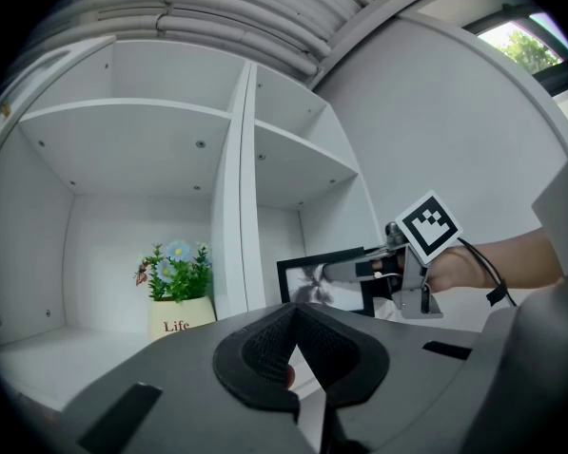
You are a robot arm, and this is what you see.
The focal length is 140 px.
depth at the spot at pixel 179,134	0.158 m
range to the spot at pixel 166,215	0.277 m
Euclidean the spot at pixel 207,184–the spot at pixel 166,215	0.121 m
Euclidean the spot at pixel 186,275–the spot at pixel 389,257	0.297 m
the spot at pixel 389,257 z-depth	0.163 m
the spot at pixel 207,272 vs the spot at pixel 186,275 nearer camera	The spot at pixel 186,275
